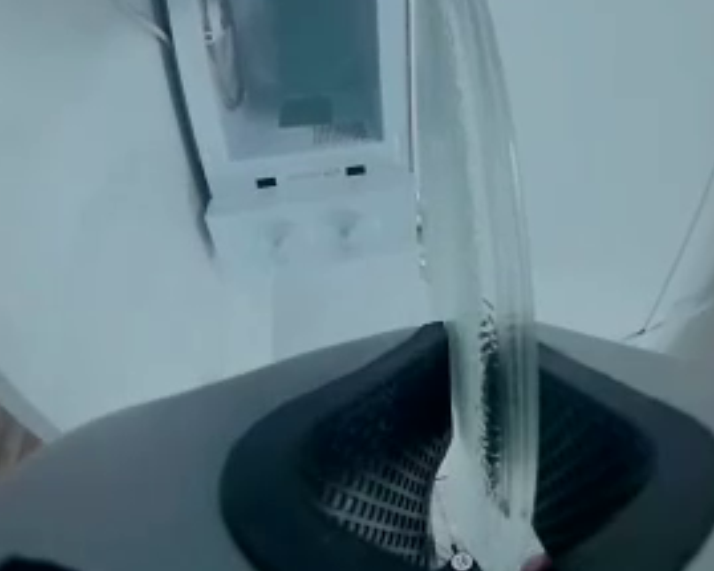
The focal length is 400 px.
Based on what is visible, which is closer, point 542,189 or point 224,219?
point 224,219

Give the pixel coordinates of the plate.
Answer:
[468,163]

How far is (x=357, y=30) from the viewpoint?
35.8 cm

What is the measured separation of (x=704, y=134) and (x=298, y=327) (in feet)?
4.192

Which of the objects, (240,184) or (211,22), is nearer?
(211,22)

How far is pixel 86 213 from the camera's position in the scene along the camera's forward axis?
25.9 cm

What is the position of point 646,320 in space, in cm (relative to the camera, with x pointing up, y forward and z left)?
(-23.2, 151.3, -120.9)

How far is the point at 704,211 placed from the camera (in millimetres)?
1093

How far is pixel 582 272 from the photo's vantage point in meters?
1.159

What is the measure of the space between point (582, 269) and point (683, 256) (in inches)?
21.29

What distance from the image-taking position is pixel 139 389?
308 millimetres

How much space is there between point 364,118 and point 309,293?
0.612 metres

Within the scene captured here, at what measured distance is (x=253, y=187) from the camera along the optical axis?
1.491ft

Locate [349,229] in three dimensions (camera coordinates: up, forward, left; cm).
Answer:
(6.3, 47.0, 1.0)

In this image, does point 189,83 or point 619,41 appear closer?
point 189,83

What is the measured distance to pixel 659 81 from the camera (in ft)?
2.307

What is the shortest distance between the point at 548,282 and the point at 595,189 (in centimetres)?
33.9

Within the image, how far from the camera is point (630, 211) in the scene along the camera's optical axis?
100.9 cm
